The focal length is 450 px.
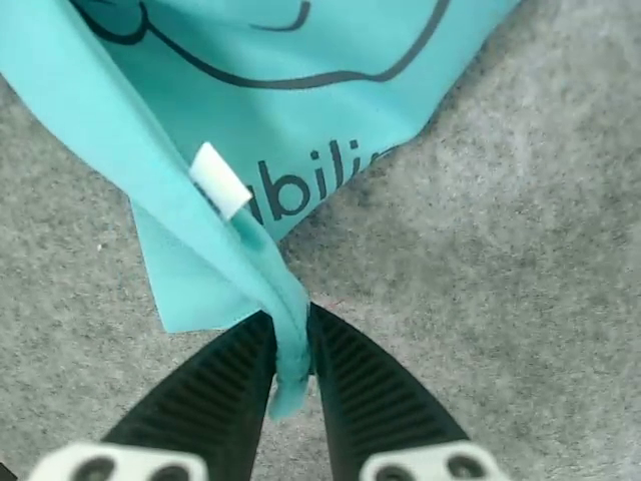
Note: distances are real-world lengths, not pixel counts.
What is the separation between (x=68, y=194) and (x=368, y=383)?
129 millimetres

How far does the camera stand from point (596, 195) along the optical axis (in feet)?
0.522

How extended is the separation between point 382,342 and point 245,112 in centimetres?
10.6

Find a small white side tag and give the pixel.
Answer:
[221,180]

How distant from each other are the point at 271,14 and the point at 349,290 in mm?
99

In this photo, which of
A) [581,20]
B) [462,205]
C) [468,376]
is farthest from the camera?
[468,376]

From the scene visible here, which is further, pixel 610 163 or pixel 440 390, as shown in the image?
pixel 440 390

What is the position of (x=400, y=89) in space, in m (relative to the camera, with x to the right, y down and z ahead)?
(0.022, -0.047, 0.140)

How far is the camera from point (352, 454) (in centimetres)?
8.1

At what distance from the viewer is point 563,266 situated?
0.172 meters

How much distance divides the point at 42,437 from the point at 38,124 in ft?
0.502

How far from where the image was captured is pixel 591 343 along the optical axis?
0.614ft

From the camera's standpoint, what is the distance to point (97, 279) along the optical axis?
0.177 meters

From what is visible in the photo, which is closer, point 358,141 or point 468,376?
point 358,141

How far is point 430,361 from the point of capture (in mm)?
192

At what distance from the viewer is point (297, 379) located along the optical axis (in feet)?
0.432

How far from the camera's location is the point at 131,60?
0.138 meters

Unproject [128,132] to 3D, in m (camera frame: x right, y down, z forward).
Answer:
(-0.046, -0.025, 0.103)
